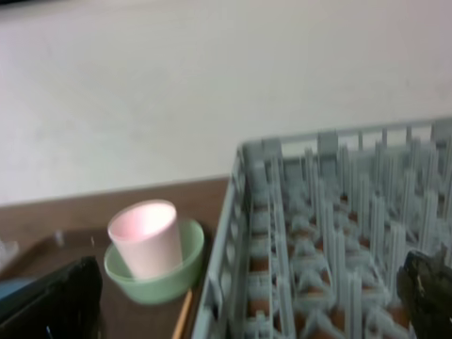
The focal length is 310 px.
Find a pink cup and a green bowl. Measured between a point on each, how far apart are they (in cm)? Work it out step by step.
Pink cup: pixel (144, 254), depth ≈ 32.0 cm
Green bowl: pixel (158, 290), depth ≈ 32.5 cm
Gap across the image ≈ 4.2 cm
Depth gap = 32.5 - 32.0 = 0.5 cm
Straight-line distance = √(gap across the image² + depth gap²) = √(4.2² + 0.5²) = 4.2 cm
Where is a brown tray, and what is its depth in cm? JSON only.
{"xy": [131, 320], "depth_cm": 33.1}
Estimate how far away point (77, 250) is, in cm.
46.8
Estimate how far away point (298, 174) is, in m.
0.544
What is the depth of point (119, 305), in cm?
35.4
